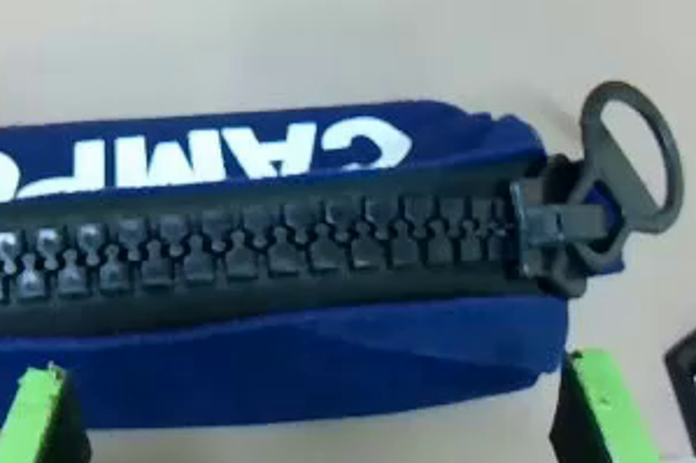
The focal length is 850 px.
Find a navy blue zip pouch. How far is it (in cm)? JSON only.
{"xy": [389, 254], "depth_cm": 18.7}
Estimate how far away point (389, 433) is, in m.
0.245
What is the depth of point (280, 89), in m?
0.252
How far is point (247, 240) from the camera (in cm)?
18.5
